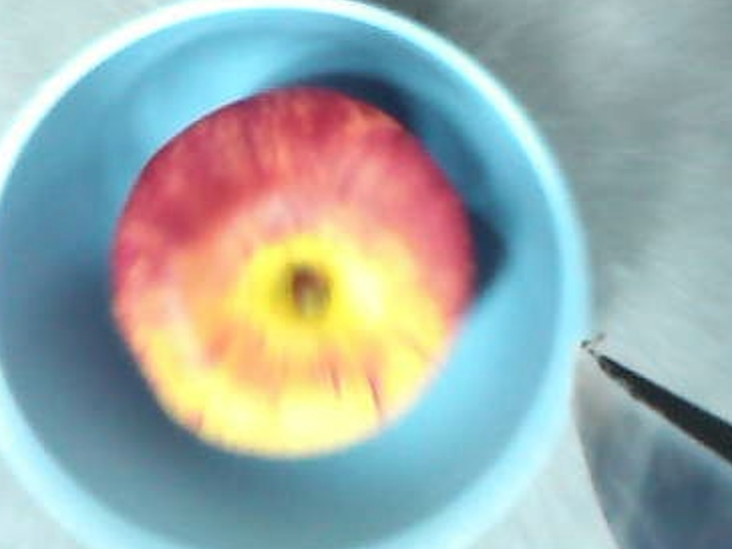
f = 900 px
The TCP reaches the apple after a tool-frame translation of 0.2 cm right, 0.4 cm up and 3.4 cm forward.
